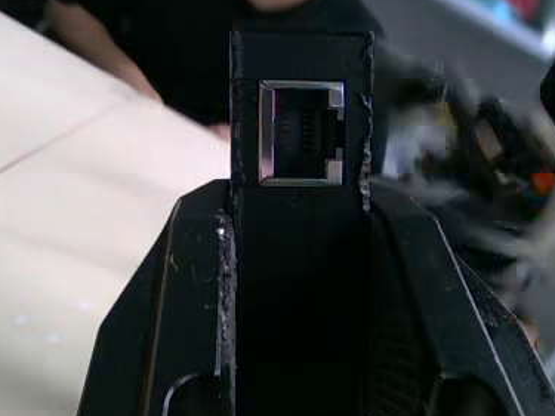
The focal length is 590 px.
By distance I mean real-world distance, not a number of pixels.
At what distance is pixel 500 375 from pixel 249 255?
36 millimetres

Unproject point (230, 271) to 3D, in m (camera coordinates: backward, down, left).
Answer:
(-0.072, 0.008, 0.006)

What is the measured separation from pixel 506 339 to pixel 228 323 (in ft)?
0.103

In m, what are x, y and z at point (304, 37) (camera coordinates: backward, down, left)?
(-0.086, -0.026, -0.004)

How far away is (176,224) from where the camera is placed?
8.1 cm

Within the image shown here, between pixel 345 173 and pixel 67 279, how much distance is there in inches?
11.20

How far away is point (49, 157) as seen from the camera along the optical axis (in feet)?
1.491

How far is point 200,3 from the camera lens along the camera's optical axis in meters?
0.828

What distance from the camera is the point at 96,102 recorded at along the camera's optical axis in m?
0.650

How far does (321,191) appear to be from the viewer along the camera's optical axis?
0.085 meters

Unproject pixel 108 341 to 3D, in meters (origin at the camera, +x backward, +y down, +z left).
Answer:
(-0.066, 0.015, 0.019)

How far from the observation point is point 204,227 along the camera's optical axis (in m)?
0.080

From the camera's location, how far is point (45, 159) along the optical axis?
1.468 ft

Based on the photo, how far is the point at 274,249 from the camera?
0.084m

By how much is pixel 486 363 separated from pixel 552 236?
0.680 ft

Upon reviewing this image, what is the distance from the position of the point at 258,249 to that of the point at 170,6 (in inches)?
32.33

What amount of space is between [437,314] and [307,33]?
45mm

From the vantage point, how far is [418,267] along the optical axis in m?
0.073
